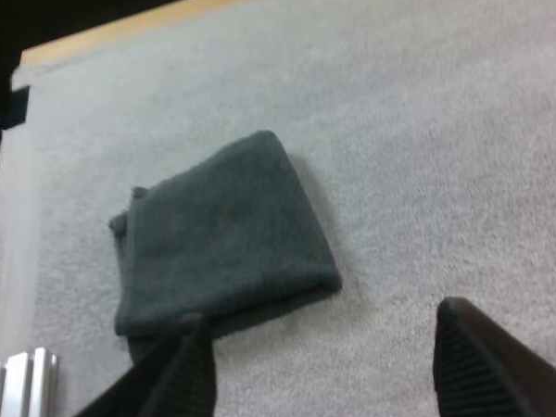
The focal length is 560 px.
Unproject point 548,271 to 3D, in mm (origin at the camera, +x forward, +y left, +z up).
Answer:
(361, -173, -40)

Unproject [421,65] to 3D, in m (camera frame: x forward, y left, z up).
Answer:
(0.541, -0.137, 0.137)

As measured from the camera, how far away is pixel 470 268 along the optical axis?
37.9 centimetres

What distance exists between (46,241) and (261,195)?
21.4cm

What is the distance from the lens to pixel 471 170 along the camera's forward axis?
43.6cm

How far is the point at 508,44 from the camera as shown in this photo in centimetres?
52.5

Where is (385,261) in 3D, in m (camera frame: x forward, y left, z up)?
(0.401, -0.077, -0.038)

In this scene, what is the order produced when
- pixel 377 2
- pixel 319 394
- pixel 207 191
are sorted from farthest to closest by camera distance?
pixel 377 2
pixel 207 191
pixel 319 394

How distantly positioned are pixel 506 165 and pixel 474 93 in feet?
0.305

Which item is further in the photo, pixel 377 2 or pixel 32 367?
pixel 377 2

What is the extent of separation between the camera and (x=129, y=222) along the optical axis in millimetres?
465

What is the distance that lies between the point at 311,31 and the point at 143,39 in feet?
0.743

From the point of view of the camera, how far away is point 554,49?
0.502m

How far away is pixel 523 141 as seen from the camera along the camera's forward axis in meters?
0.440

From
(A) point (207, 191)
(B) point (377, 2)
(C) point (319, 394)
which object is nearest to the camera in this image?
(C) point (319, 394)

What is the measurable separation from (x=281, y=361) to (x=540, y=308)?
0.166 m

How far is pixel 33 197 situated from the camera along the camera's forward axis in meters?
0.566

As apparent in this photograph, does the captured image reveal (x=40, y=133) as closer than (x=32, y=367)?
No

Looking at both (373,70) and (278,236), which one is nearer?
(278,236)

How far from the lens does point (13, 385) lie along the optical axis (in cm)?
41.3

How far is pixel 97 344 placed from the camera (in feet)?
1.401

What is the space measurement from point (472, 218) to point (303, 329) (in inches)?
5.73

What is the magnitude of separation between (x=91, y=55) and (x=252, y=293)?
477mm
